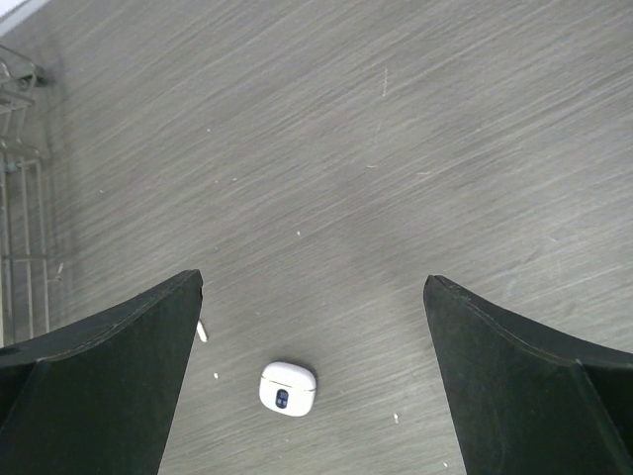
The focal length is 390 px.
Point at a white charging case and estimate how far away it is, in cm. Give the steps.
Location: (287, 385)
Edge pixels: (260, 382), (314, 396)
Apparent size = sqrt((314 - 260)^2 + (396 - 382)^2) = 56 px
True size: about 5.4 cm
Depth = focal length * true size / apparent size = 390 * 5.4 / 56 = 37.6 cm
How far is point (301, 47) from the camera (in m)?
0.391
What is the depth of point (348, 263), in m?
0.368
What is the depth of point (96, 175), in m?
0.453
